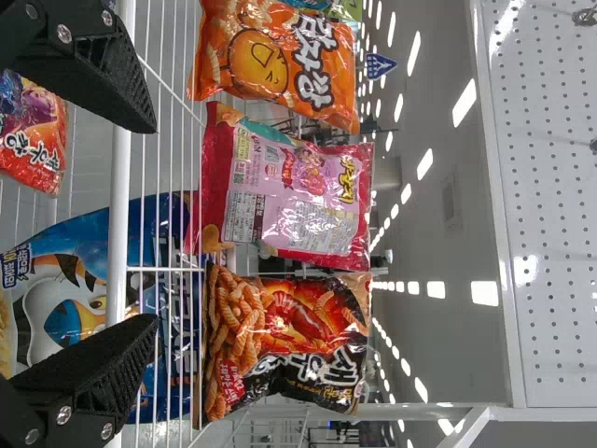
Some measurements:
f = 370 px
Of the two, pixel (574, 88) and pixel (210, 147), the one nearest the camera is pixel (210, 147).
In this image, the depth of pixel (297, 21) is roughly 0.453 m.
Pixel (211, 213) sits 0.402 m from the camera.
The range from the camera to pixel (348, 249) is 0.481 m.
